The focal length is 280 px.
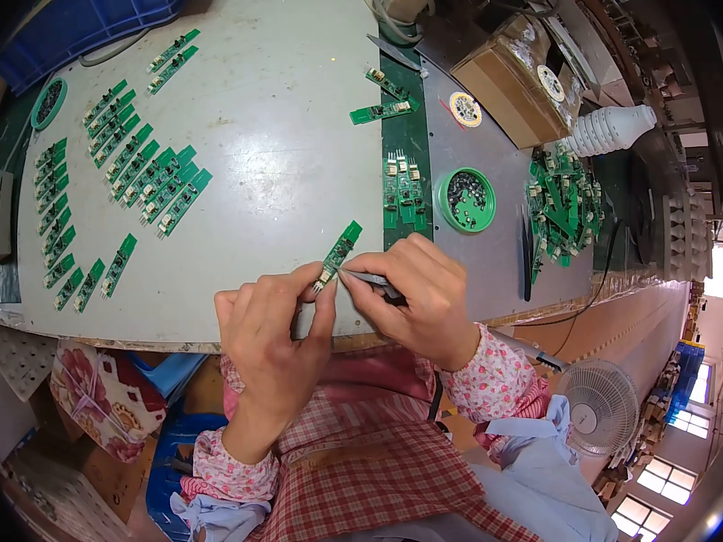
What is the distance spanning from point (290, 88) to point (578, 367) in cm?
92.9

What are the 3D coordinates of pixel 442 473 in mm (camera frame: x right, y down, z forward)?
(74, 190, 201)

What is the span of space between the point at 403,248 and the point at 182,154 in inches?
7.92

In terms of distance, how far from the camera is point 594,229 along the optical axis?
35.4 centimetres

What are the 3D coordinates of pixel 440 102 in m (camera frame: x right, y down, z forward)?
(0.085, -0.183, 0.253)

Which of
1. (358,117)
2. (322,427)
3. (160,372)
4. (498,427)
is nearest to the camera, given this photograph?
(358,117)

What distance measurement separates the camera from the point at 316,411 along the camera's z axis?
1.132 ft

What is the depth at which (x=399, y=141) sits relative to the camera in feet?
0.79

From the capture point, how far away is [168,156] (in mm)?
180

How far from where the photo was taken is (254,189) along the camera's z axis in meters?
0.21

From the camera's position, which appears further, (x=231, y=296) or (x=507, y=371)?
(x=507, y=371)

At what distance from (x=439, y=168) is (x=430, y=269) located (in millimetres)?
124

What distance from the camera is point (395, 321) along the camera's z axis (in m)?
0.21

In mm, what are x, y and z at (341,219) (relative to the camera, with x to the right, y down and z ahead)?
(-17, -43, 231)

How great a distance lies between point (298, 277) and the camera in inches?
7.42

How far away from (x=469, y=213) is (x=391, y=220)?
0.289 feet

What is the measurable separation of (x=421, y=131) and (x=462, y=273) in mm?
151

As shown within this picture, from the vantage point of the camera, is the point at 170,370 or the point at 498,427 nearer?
the point at 498,427

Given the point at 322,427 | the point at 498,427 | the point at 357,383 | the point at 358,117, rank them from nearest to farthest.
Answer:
the point at 358,117 < the point at 498,427 < the point at 322,427 < the point at 357,383

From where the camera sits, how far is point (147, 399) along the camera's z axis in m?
0.40

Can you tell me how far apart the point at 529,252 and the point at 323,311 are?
10.07 inches

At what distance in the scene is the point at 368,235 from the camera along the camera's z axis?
23.8 cm

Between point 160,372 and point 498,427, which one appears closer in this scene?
point 498,427
